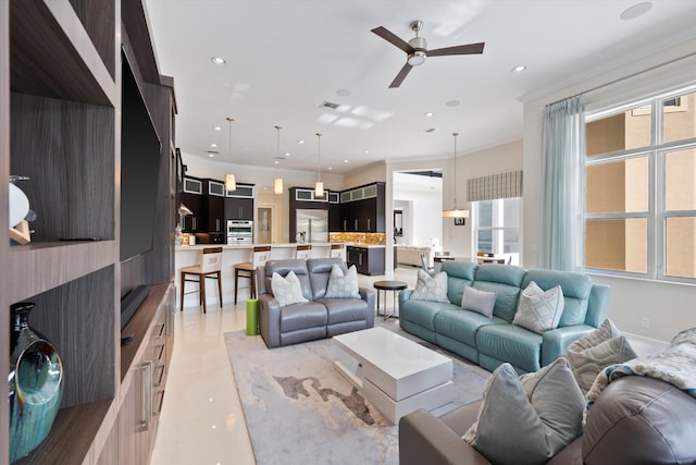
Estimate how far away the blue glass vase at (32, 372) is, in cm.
64.9
